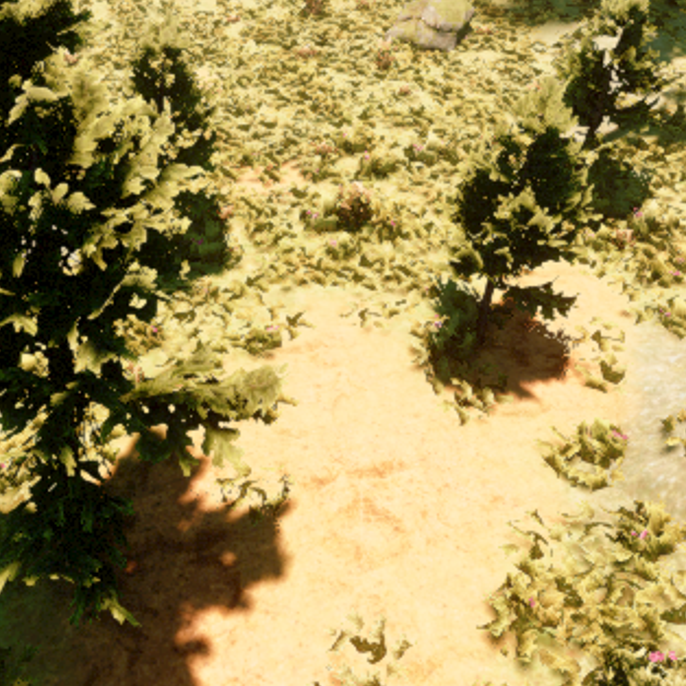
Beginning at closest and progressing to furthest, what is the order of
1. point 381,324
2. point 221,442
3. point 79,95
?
point 79,95
point 221,442
point 381,324

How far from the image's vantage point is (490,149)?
28.0ft

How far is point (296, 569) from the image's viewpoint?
7.57 metres

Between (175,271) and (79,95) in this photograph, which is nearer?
(79,95)

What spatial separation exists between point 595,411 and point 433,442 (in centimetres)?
211

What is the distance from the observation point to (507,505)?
8220 millimetres

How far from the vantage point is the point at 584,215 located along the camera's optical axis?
28.0ft

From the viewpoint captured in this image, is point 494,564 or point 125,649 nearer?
point 125,649

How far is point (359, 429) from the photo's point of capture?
885 cm

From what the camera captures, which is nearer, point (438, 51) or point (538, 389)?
point (538, 389)

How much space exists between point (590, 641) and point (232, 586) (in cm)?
329

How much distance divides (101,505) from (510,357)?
5947mm

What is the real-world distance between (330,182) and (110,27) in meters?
8.75

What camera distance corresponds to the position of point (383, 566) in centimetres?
761

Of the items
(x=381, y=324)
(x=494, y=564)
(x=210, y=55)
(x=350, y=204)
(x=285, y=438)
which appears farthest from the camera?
(x=210, y=55)

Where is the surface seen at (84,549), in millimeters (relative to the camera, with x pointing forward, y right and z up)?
(5668, -2029, -1544)

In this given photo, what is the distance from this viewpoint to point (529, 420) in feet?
29.8

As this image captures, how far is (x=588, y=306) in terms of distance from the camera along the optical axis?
1082cm

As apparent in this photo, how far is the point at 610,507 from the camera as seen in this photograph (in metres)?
8.20

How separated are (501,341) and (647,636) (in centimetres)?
404

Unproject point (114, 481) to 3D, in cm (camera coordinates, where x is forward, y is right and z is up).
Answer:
(820, -263, -151)

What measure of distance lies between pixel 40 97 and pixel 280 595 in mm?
5351

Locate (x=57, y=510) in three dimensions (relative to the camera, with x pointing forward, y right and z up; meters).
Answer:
(5.68, -2.26, -1.27)
